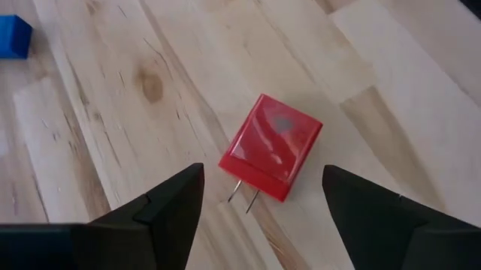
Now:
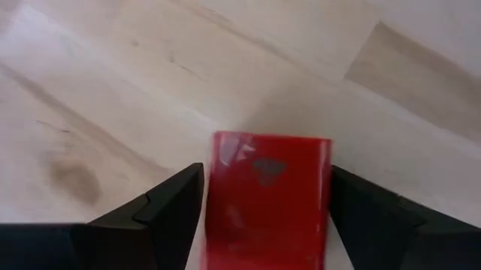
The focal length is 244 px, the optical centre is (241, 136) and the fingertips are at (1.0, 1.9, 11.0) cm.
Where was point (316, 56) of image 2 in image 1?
[327, 83]
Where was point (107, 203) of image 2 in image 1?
[161, 106]
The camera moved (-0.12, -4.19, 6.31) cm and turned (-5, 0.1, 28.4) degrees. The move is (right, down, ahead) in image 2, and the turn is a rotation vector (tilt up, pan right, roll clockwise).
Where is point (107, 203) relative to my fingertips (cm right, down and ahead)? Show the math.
Same point in image 1: (161, 106)
Lens distortion: small
Without the rotation = (161, 106) rotated by (5, -0.1, -28.4) degrees = (150, 127)
Shift in y = 127 − 203 = -76 px
Pixels from centre = 127 − 136 = -9 px
Depth = (focal length × move down − pixels from centre × move ahead) / shift = (244 × (-4.19) − (-9) × 6.31) / (-76) = (-1022.36 − (-56.79)) / (-76) = -965.57 / (-76) = 12.7 cm
Right of the camera = (x − centre x) × depth / focal length = (107 − 241) × 12.7 / 244 = -7.0 cm
Down from the camera = (y − centre y) × depth / focal length = (203 − 136) × 12.7 / 244 = 3.5 cm
From the fingertips = (right, down, depth) − fingertips = (-7.0, 3.5, 12.7) − (1.0, 1.9, 11.0) = (-8.0, 1.6, 1.7) cm
Between the fingers? no
